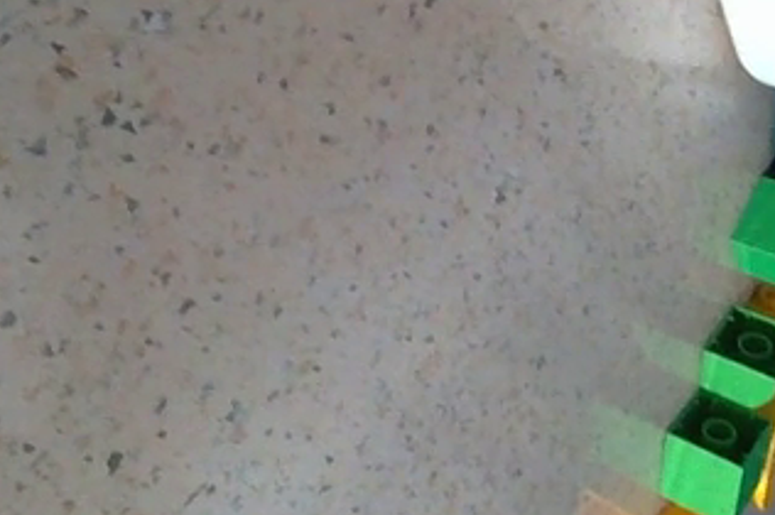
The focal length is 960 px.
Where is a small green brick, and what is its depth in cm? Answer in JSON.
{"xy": [717, 440], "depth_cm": 38.9}
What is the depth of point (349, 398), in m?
0.209
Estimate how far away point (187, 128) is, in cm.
15.2
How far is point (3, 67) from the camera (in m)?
0.125
